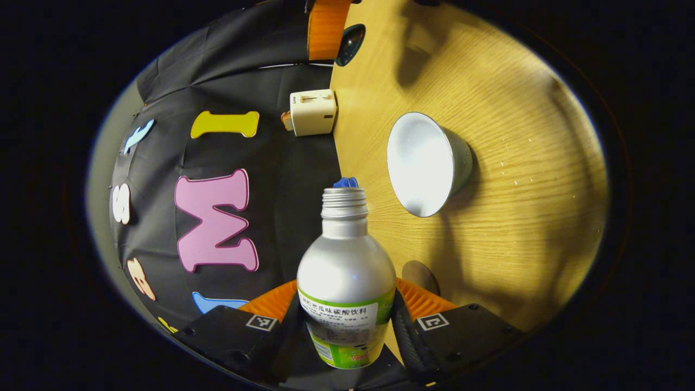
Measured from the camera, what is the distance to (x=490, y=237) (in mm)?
91

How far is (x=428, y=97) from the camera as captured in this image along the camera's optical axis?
0.418ft

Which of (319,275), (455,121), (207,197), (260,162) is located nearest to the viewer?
(319,275)

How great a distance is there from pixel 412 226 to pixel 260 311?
0.639ft

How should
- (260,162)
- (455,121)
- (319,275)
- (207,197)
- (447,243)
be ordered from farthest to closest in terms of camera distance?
(260,162) > (207,197) > (447,243) > (455,121) > (319,275)

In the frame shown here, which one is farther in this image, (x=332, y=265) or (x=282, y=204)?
(x=282, y=204)

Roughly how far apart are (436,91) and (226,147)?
2.159 ft

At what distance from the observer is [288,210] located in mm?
529

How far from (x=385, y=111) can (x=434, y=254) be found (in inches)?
9.17

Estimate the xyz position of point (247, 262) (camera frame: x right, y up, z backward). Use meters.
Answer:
(-0.295, -0.216, -0.421)

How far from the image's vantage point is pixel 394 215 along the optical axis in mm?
261

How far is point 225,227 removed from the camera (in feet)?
1.40

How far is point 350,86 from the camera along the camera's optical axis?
0.37 meters

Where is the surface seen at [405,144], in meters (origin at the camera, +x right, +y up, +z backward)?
(0.047, 0.048, -0.126)

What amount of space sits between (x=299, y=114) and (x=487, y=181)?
590 mm

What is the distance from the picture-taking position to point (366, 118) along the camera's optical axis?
0.31 metres

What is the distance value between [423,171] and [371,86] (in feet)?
0.82

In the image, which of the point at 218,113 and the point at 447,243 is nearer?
the point at 447,243

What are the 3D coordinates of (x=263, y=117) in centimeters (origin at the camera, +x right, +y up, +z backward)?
(-34.9, 37.8, -58.9)

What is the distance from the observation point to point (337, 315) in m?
0.07

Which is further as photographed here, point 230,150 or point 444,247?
point 230,150

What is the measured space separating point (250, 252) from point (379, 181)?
42.7 centimetres

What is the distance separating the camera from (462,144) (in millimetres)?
87
